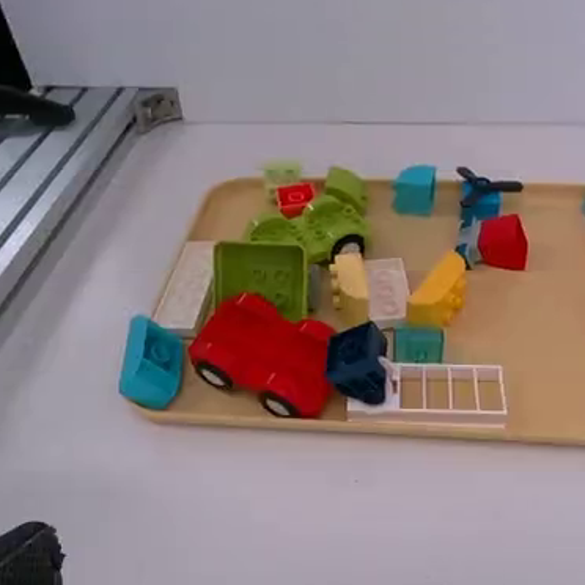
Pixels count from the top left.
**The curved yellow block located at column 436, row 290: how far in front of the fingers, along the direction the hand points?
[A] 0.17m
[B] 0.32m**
B

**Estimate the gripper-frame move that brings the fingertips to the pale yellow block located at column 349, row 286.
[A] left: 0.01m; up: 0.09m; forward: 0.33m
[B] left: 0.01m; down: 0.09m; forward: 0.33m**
B

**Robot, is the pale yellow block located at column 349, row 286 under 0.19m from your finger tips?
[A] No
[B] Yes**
A

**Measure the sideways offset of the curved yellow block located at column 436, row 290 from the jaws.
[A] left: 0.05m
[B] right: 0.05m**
B

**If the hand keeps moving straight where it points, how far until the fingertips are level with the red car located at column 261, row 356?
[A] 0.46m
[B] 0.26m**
B

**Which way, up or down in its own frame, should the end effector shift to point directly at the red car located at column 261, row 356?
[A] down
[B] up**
A

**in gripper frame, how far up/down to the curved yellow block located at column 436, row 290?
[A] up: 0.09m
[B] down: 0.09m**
B

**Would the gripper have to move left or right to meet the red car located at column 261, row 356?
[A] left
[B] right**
A

